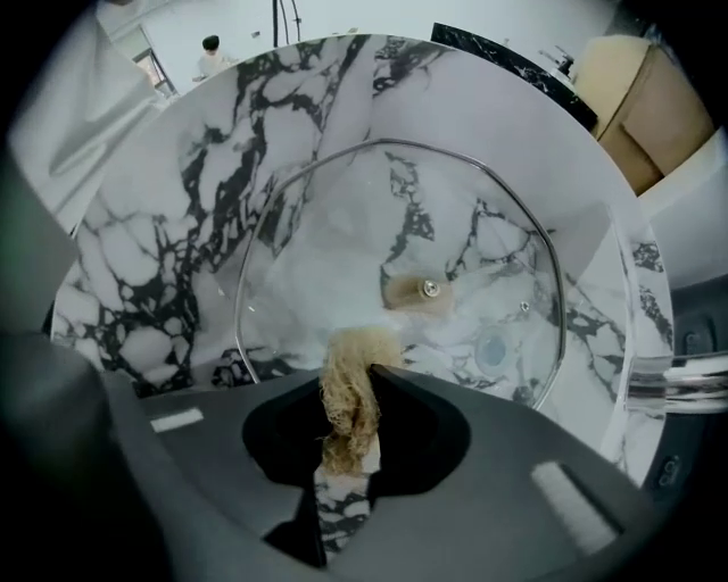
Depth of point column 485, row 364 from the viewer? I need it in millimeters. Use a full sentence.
Measured from the camera, point column 485, row 364 is 163 mm away.
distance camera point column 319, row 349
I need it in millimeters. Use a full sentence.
The camera sees point column 319, row 349 at a depth of 160 mm.
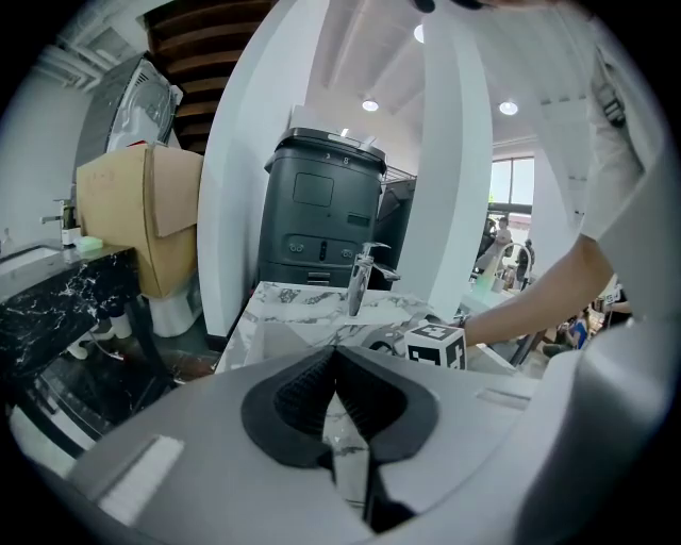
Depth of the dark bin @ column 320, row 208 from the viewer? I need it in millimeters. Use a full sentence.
Measured from the camera, the dark bin @ column 320, row 208 is 643 mm away.
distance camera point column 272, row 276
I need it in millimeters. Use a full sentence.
The camera sees point column 272, row 276 at a depth of 687 mm.
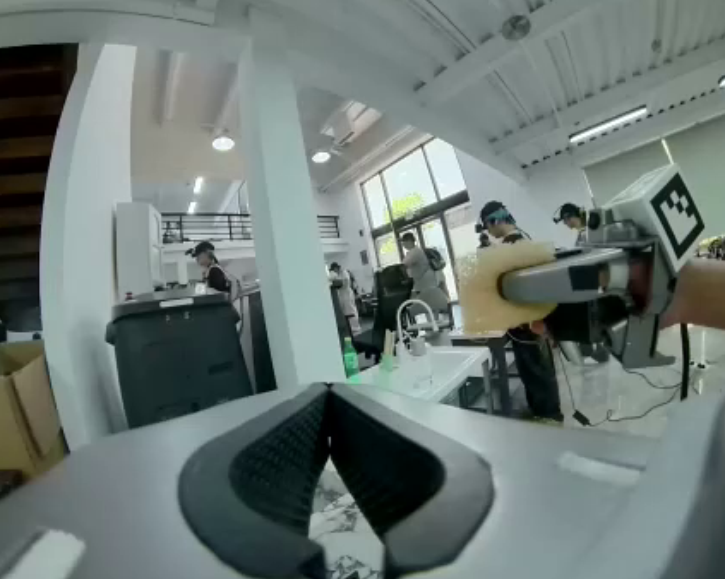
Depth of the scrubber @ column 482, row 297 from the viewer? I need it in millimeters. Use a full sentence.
Measured from the camera, the scrubber @ column 482, row 297 is 213 mm away.
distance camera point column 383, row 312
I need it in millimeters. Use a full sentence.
The camera sees point column 383, row 312 at a depth of 2140 mm.
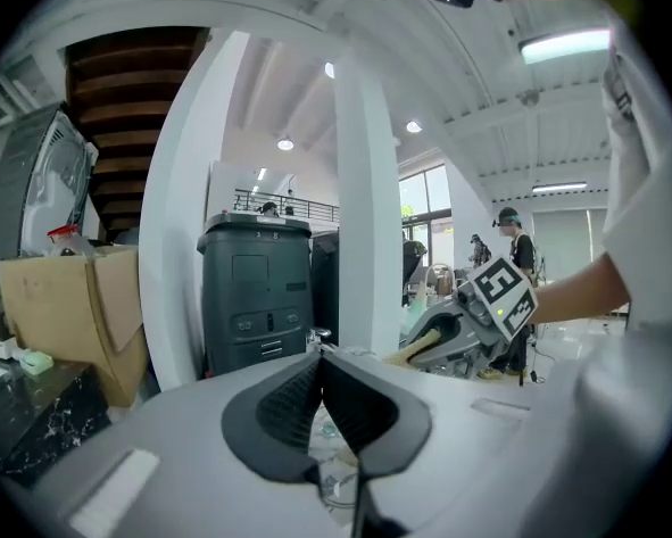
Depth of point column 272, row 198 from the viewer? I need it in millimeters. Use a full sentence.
Measured from the camera, point column 272, row 198 is 5677 mm away.
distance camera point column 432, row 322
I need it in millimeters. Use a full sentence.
The camera sees point column 432, row 322 at a depth of 249 mm.
